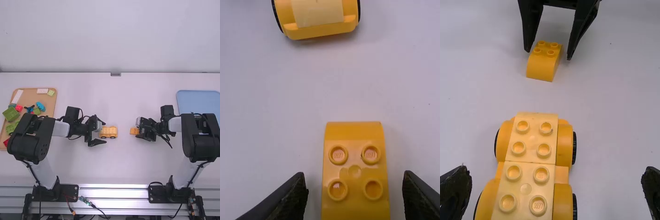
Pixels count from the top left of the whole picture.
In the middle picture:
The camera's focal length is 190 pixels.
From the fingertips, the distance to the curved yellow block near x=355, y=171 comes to 0.013 metres.
